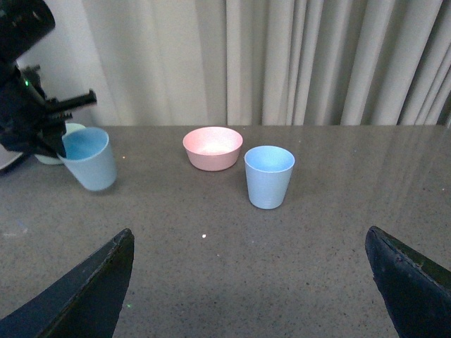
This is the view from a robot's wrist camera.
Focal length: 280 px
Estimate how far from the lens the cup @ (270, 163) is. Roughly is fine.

Approx. 19 in.

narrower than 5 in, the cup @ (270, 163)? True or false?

True.

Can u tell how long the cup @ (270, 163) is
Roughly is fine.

Approx. 4 in.

